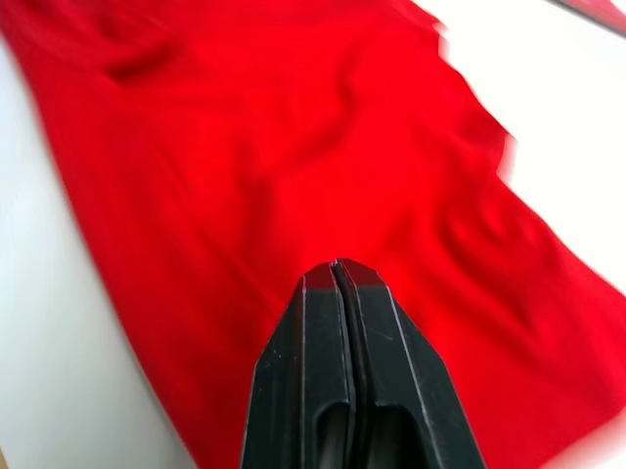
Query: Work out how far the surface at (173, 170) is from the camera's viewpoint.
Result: roughly 18.1 centimeters
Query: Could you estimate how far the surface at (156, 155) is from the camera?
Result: roughly 18.4 centimeters
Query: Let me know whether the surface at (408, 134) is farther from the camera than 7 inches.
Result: yes
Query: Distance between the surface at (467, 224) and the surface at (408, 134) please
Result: roughly 6.9 centimeters
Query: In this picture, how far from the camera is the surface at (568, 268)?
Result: roughly 19.8 centimeters
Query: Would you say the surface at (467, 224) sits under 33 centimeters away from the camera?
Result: yes
